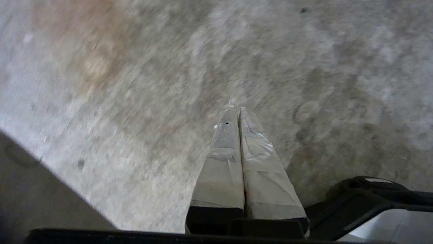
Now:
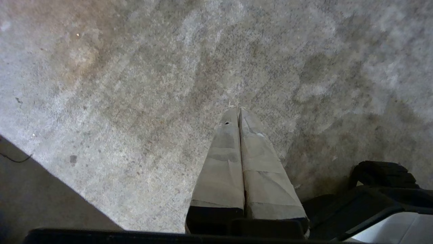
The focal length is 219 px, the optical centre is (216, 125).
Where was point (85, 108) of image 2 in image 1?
[95, 115]
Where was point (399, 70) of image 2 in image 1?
[391, 84]
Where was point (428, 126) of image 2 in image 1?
[421, 136]
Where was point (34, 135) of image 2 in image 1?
[45, 139]
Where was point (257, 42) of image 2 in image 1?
[259, 56]
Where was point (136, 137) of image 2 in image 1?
[143, 143]
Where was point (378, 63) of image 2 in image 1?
[371, 76]
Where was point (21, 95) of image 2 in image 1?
[36, 102]
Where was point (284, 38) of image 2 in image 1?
[284, 52]
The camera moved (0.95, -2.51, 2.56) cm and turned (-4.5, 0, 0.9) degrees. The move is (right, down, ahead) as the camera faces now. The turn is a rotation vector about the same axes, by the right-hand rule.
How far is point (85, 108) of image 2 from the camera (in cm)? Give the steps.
Match in image 1: (95, 115)
Lens distortion: small
With the camera's turn undone = (95, 115) rotated by (4.5, 0, -0.9) degrees = (94, 100)
Disparity in x = 94 - 85 = 9 px, too small to triangulate
Depth by eye ~ 53.8 cm
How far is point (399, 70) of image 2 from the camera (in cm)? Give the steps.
Match in image 1: (391, 84)
Lens distortion: small
With the camera's turn undone = (391, 84) rotated by (4.5, 0, -0.9) degrees = (393, 63)
Disparity in y = 63 - 70 = -7 px, too small to triangulate
Depth by eye ~ 49.5 cm
